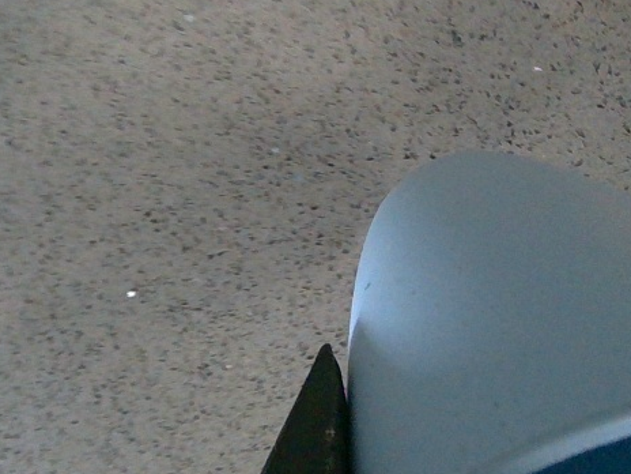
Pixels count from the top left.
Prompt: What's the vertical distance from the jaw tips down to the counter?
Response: 11.7 centimeters

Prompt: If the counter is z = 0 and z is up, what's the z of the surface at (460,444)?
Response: 15.7 centimeters

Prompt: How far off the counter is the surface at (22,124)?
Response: 0.0 centimeters

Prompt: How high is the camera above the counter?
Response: 21.6 centimeters

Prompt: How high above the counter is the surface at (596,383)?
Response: 15.8 centimeters

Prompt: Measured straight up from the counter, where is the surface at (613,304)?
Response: 14.8 centimeters

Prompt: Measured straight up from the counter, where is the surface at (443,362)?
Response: 14.5 centimeters

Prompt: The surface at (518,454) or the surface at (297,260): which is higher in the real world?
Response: The surface at (518,454)

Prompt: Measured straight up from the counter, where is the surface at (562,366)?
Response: 15.5 centimeters

